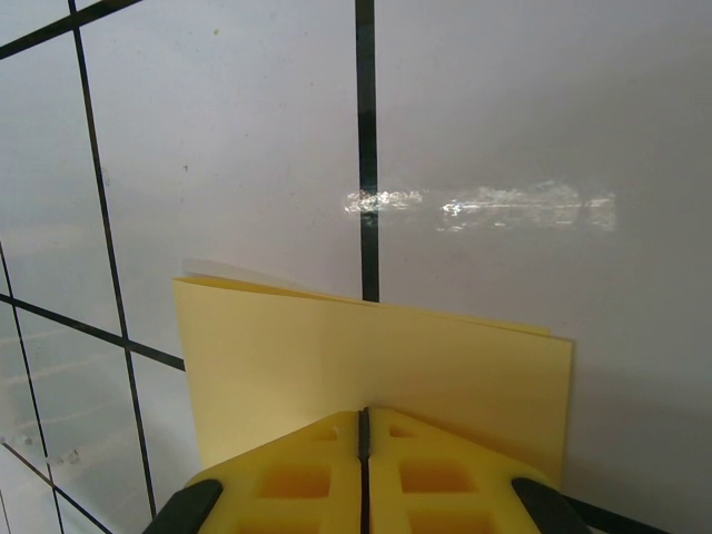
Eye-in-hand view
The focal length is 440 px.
In terms of distance to the camera, between the surface at (366, 279) and the surface at (48, 429) the larger belongs to the surface at (48, 429).
By my estimate, the surface at (385, 237) is 82 millimetres from the camera.
Between the surface at (319, 493) and the surface at (346, 344), the one closer to the camera is the surface at (319, 493).
